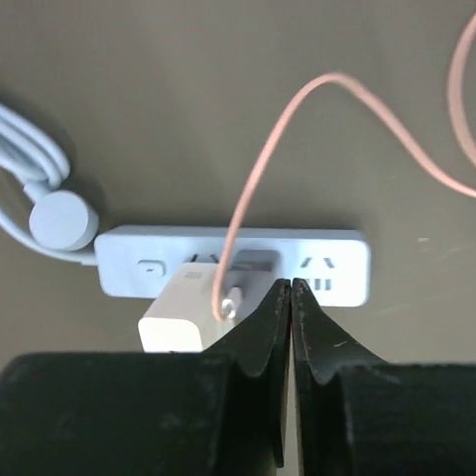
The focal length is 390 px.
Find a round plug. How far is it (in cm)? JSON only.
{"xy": [67, 217], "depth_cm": 23.8}
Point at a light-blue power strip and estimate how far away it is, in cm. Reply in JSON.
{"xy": [342, 267], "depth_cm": 23.1}
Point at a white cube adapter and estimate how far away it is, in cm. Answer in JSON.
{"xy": [174, 310], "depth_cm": 19.2}
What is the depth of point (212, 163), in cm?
24.9
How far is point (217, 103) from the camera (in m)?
0.237
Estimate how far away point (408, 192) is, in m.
0.240
